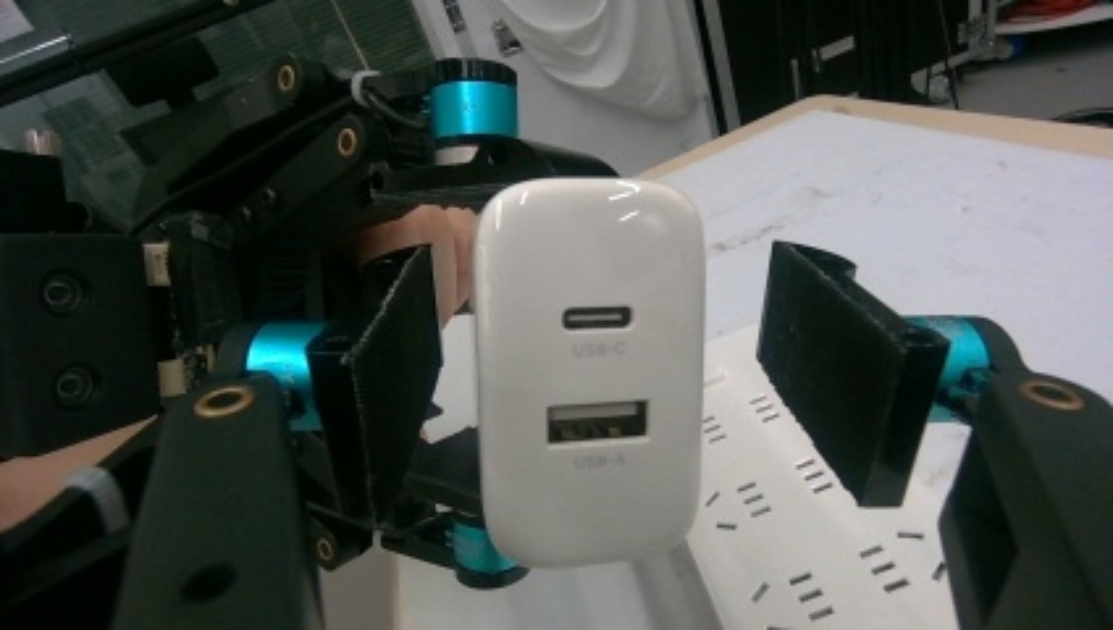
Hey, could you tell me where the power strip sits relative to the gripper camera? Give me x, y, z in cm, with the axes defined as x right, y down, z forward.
8.7, 8.4, 19.3
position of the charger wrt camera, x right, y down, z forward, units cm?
0.4, -0.8, 6.4
